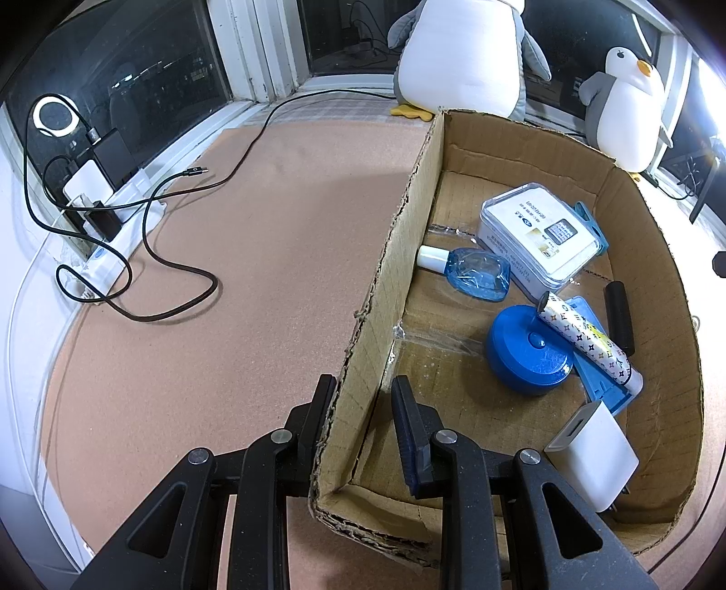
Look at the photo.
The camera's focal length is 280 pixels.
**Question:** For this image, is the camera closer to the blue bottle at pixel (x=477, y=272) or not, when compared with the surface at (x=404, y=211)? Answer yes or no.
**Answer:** no

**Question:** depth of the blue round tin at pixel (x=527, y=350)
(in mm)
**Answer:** 116

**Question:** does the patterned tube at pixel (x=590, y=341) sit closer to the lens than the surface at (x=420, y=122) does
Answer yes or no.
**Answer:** yes

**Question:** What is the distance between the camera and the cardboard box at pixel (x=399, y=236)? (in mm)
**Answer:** 112

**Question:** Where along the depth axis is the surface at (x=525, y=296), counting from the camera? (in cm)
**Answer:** 15

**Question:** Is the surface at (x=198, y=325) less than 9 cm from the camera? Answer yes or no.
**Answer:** no

